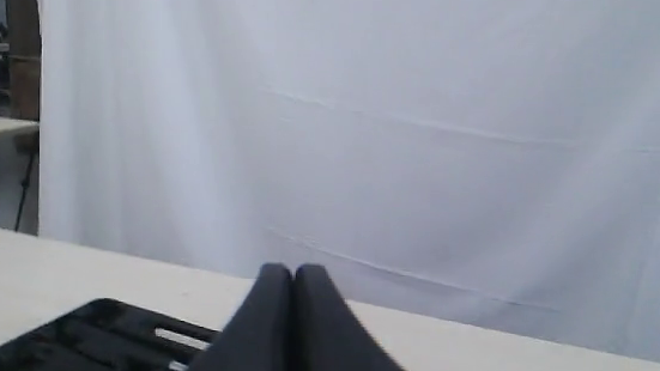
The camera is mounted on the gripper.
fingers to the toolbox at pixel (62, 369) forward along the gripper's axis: 30.5 cm
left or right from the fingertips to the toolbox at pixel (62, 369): Left
